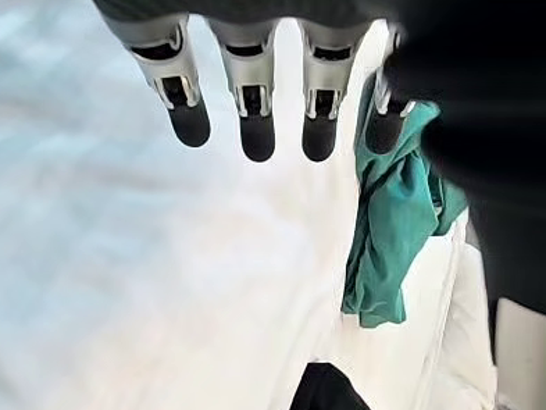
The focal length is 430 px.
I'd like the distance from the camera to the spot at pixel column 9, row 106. Approx. 22.5cm
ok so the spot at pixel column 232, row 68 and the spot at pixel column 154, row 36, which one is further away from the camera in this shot The spot at pixel column 232, row 68
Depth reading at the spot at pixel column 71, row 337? Approx. 19.7cm
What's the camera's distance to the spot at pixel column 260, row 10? Approx. 7.7cm
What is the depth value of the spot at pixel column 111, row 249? Approx. 21.9cm
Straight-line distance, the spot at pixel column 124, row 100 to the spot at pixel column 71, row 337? Approx. 12.4cm
